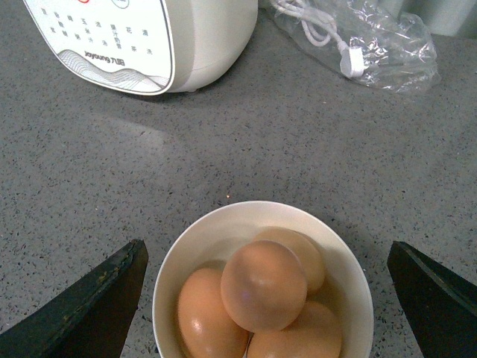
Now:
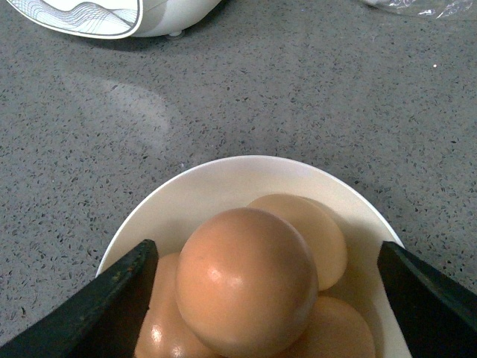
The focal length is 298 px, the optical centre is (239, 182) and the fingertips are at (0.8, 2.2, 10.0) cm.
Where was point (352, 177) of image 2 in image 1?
[329, 216]
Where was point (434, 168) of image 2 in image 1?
[388, 211]
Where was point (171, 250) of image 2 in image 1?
[197, 268]
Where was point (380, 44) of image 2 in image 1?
[353, 110]
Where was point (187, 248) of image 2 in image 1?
[230, 264]
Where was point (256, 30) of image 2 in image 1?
[257, 92]
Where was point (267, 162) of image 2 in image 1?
[271, 206]
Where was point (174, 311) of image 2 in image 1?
[206, 308]
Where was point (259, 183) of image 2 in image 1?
[265, 220]
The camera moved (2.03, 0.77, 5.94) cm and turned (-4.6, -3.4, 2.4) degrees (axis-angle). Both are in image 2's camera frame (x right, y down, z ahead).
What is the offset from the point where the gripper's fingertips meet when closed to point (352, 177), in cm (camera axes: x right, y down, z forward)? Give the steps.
In image 1: (329, 216)
Lens distortion: small
With the camera's turn undone = (329, 216) rotated by (4.6, 3.4, -2.4) degrees = (349, 188)
Parallax in y = 188 − 177 = 11 px
Pixels from centre = 188 − 182 = 6 px
Depth = (focal length × move down − pixels from centre × move ahead) / parallax = (298 × 0.77 − 6 × 5.94) / 11 = (229.46 − 35.64) / 11 = 193.82 / 11 = 17.6 cm
Right of the camera = (x − centre x) × depth / focal length = (352 − 239) × 17.6 / 298 = 6.7 cm
Down from the camera = (y − centre y) × depth / focal length = (177 − 182) × 17.6 / 298 = -0.3 cm
Offset = (right, down, depth) − fingertips = (6.7, -0.3, 17.6) − (0.8, 2.2, 10.0) = (5.9, -2.5, 7.6) cm
Between the fingers? no
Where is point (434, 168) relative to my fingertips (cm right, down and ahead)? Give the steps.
In image 1: (388, 211)
Lens distortion: small
With the camera's turn undone = (388, 211) rotated by (4.6, 3.4, -2.4) degrees = (411, 181)
Parallax in x = 411 − 434 = -23 px
Pixels from centre = 411 − 239 = 172 px
Depth = (focal length × move right − pixels from centre × move ahead) / parallax = (298 × 2.03 − 172 × 5.94) / (-23) = (604.94 − 1021.68) / (-23) = -416.74 / (-23) = 18.1 cm
Right of the camera = (x − centre x) × depth / focal length = (434 − 239) × 18.1 / 298 = 11.8 cm
Down from the camera = (y − centre y) × depth / focal length = (168 − 182) × 18.1 / 298 = -0.9 cm
Offset = (right, down, depth) − fingertips = (11.8, -0.9, 18.1) − (0.8, 2.2, 10.0) = (11.0, -3.1, 8.1) cm
Between the fingers? no
